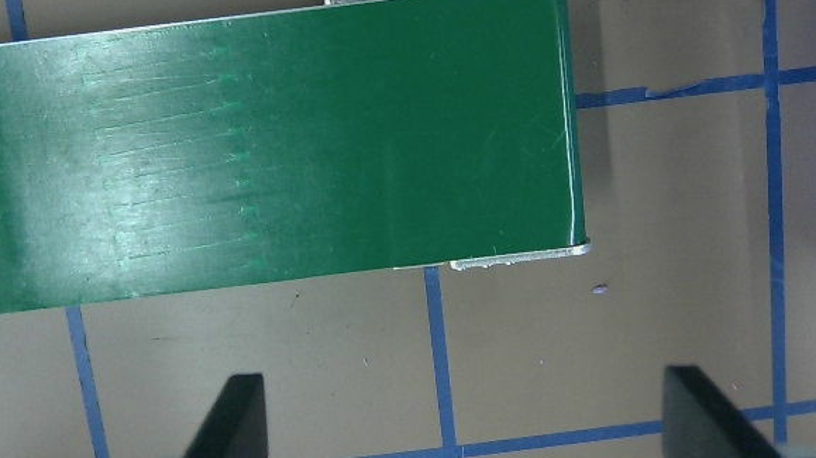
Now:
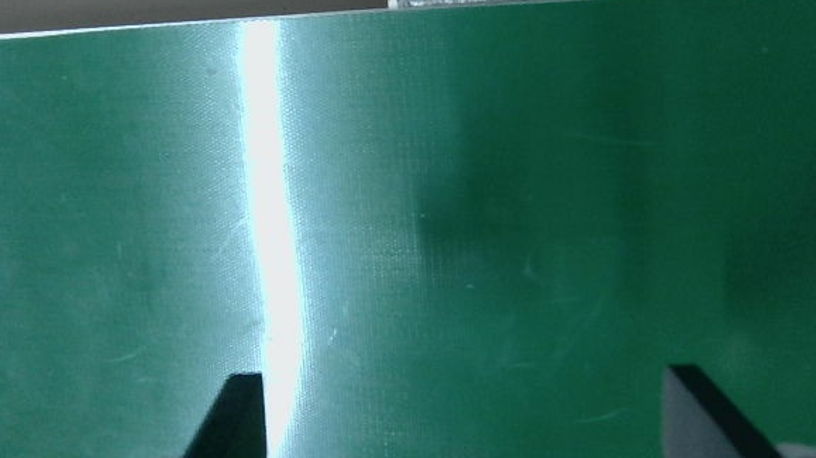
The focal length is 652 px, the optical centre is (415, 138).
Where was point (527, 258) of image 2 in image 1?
[405, 125]
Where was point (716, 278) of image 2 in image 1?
[492, 122]
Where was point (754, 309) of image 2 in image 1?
[511, 134]
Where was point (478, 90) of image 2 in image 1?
[373, 43]
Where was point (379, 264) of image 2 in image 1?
[329, 139]
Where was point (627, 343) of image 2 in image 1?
[457, 160]
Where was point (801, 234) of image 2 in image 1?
[525, 96]
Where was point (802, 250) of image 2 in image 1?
[527, 103]
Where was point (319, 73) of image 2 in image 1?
[290, 40]
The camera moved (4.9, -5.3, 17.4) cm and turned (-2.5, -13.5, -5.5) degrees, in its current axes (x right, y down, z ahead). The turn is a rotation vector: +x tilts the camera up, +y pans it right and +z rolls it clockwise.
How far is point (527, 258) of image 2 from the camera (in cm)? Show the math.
In image 1: (405, 125)
Lens distortion: small
Without the rotation = (405, 125) rotated by (2.5, 13.5, 5.5) degrees = (564, 102)
Parallax in y = 102 − 258 = -156 px
Pixels from centre = 102 − 138 = -36 px
Depth = (focal length × move down − pixels from centre × move ahead) ÷ parallax = (652 × (-5.3) − (-36) × 17.4) ÷ (-156) = (-3455.6 − (-626.4)) ÷ (-156) = -2829.2 ÷ (-156) = 18.1 cm
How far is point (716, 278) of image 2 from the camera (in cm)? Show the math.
In image 1: (492, 122)
Lens distortion: small
Without the rotation = (492, 122) rotated by (2.5, 13.5, 5.5) degrees = (658, 107)
Parallax in y = 107 − 278 = -171 px
Pixels from centre = 107 − 138 = -31 px
Depth = (focal length × move down − pixels from centre × move ahead) ÷ parallax = (652 × (-5.3) − (-31) × 17.4) ÷ (-171) = (-3455.6 − (-539.4)) ÷ (-171) = -2916.2 ÷ (-171) = 17.1 cm
